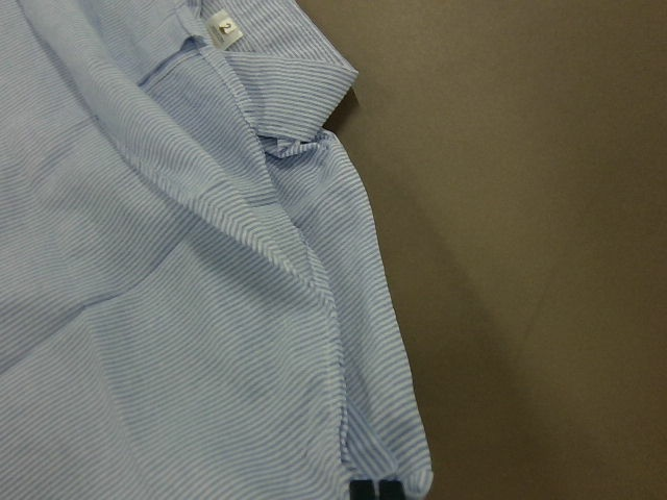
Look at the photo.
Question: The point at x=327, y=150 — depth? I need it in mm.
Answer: Approximately 232 mm.

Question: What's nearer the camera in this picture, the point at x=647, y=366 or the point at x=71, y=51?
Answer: Should be the point at x=647, y=366.

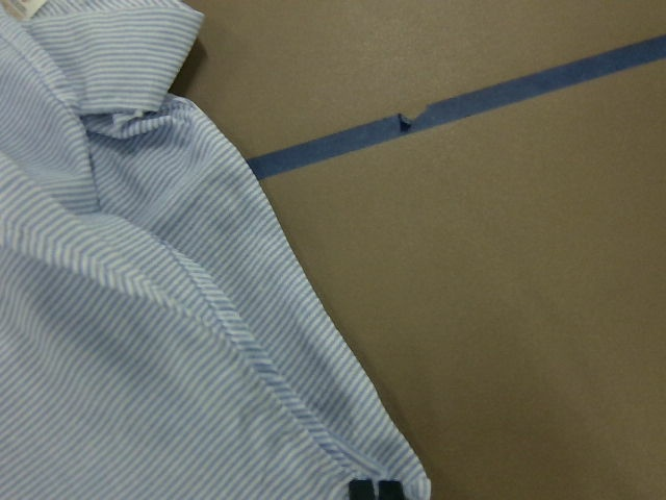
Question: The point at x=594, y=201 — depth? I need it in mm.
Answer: Approximately 177 mm.

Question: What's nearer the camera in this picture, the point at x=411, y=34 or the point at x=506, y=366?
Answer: Should be the point at x=506, y=366.

